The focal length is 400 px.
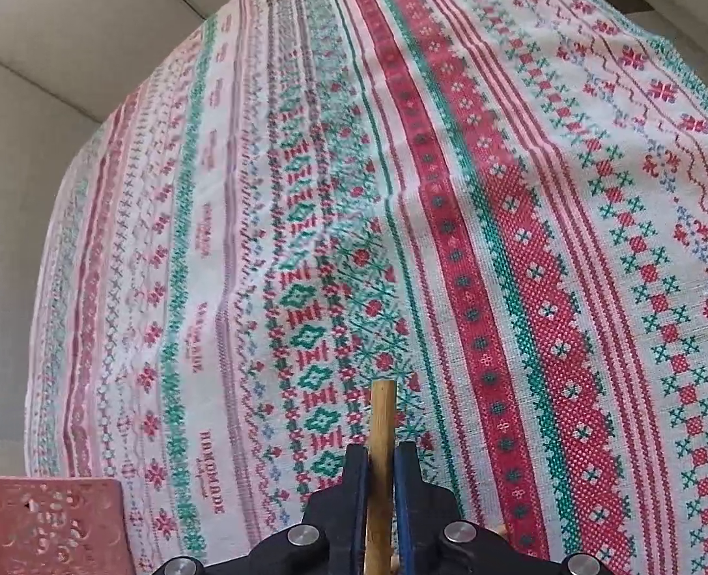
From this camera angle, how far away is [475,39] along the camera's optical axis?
18.1 cm

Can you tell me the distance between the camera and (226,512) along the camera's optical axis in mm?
154

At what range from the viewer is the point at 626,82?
13.6 cm

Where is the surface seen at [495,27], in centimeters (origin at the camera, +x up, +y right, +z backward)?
(14.8, 7.3, -17.8)

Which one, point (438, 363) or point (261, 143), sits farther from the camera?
point (261, 143)

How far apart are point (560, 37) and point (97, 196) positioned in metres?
0.404

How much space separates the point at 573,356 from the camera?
11.3cm

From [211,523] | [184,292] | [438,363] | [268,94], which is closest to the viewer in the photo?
[438,363]

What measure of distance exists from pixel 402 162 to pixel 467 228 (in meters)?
0.050

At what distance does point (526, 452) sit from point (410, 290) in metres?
0.071

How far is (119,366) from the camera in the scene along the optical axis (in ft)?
0.746

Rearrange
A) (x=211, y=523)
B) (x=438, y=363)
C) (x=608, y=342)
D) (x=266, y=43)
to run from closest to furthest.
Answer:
(x=608, y=342) < (x=438, y=363) < (x=211, y=523) < (x=266, y=43)

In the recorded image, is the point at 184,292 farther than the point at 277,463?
Yes

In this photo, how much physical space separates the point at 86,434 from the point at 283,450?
18.3cm

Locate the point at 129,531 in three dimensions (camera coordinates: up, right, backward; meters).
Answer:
(-0.140, -0.142, -0.181)

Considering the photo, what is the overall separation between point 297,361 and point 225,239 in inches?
3.64

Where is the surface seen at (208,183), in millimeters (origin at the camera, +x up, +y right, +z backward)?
(70, -94, -241)

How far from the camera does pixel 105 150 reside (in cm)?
37.5

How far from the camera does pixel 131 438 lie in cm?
19.9

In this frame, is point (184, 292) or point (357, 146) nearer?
point (357, 146)

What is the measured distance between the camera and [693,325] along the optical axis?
0.314ft

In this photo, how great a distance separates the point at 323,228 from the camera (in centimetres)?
18.1
